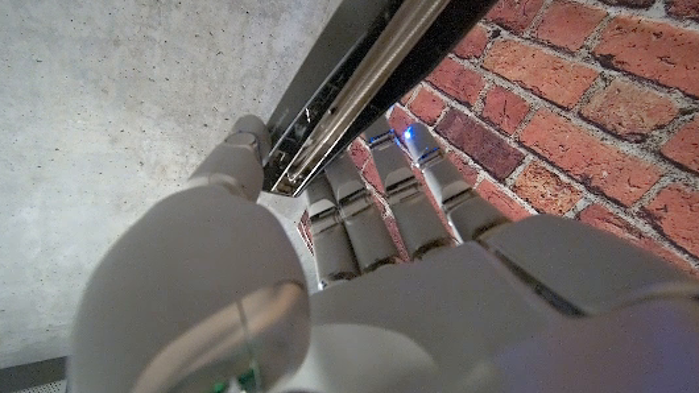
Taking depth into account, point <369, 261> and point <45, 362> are 1.480 m apart.
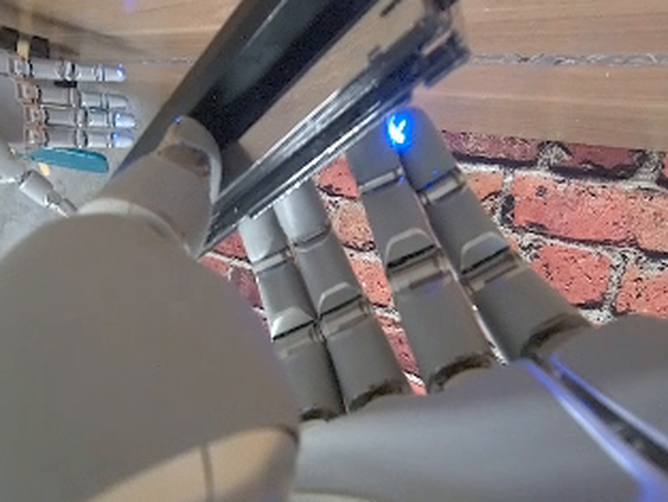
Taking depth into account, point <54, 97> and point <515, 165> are 0.526 m apart.
